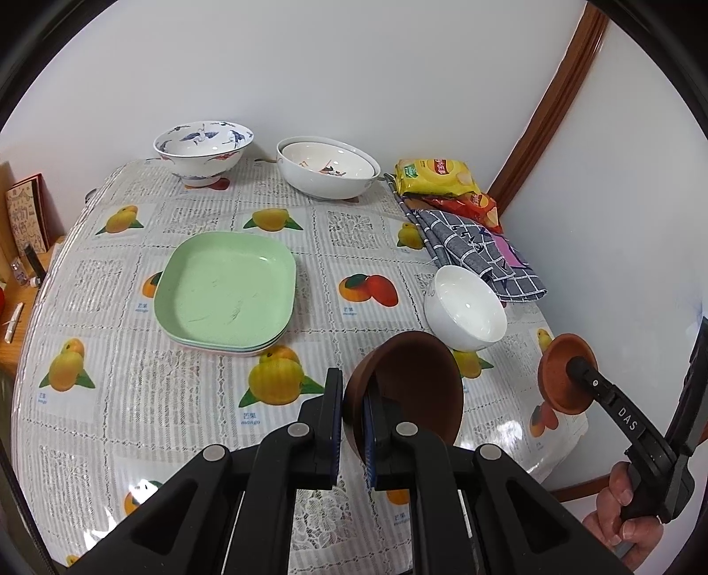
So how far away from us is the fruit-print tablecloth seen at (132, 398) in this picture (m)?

Roughly 0.19 m from the viewpoint.

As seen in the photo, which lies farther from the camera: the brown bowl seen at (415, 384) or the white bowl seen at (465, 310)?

The white bowl is farther.

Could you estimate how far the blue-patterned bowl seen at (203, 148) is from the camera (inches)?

It's 16 in away.

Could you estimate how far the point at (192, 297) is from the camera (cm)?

Looks like 26 cm.

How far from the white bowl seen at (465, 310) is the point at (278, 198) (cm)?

Close to 35 cm.

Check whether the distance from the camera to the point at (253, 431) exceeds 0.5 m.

No.

